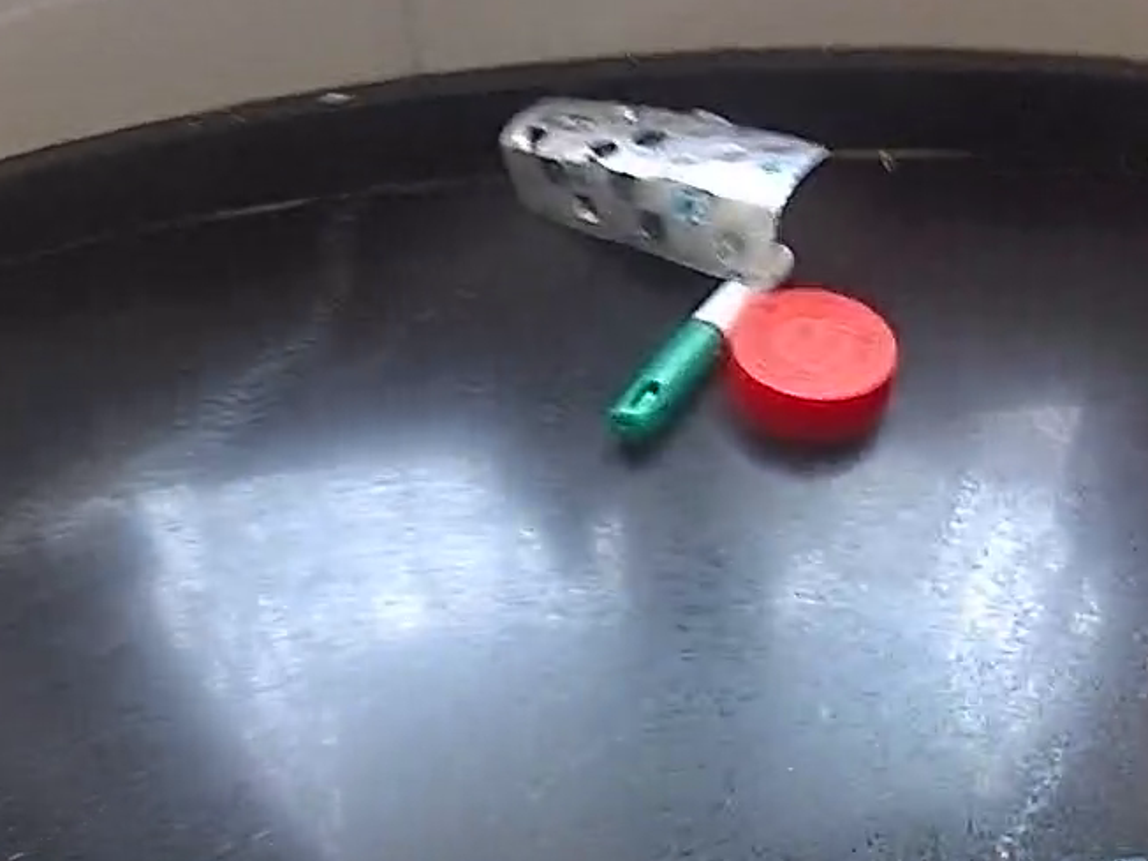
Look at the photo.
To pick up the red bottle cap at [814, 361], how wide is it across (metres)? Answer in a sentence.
That'd be about 0.049 m.
